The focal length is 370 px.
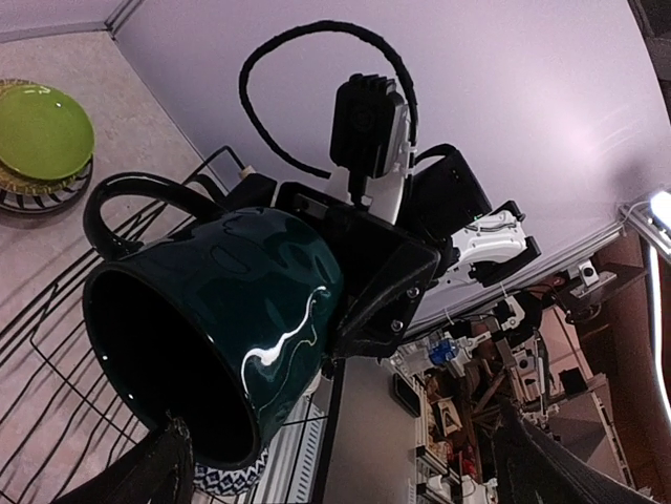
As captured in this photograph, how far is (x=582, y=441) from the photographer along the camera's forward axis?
2806 millimetres

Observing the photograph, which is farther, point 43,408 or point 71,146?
point 71,146

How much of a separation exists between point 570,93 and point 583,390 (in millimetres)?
3584

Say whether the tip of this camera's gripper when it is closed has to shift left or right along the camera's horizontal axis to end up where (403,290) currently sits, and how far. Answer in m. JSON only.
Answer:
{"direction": "right", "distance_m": 0.030}

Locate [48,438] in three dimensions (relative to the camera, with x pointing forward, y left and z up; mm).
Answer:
(245, 273, -176)

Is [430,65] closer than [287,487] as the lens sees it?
No

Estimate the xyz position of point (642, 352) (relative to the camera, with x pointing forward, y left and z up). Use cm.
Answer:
(328.0, -367.9, -119.4)

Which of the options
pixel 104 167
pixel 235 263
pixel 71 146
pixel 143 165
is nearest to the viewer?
pixel 235 263

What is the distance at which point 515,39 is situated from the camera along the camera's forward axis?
560 millimetres

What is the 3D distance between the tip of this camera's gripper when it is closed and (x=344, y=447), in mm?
626

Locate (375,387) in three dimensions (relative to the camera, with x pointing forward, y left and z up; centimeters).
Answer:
(85.8, -9.5, -32.7)

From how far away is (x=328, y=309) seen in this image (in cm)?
14.4

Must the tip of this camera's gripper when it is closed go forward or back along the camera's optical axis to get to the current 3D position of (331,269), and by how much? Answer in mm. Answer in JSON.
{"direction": "forward", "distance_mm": 60}

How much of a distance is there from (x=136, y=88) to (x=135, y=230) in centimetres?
31.9

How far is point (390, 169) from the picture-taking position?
211 millimetres

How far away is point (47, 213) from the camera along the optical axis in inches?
13.41

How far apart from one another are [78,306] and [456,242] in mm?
425

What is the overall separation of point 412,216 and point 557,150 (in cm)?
56.5

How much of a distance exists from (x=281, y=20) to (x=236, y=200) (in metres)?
0.571

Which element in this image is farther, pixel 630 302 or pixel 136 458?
pixel 630 302

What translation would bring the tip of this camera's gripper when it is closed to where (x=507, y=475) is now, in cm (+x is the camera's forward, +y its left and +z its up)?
(-1.4, -4.5, -0.9)

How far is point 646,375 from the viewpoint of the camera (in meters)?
3.175

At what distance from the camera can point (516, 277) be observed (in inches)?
31.96

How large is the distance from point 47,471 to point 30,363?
0.107 m

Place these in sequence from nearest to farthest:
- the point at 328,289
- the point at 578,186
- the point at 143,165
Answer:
the point at 328,289
the point at 143,165
the point at 578,186

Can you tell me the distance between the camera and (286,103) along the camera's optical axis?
26.92 inches

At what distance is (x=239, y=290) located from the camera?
110 mm
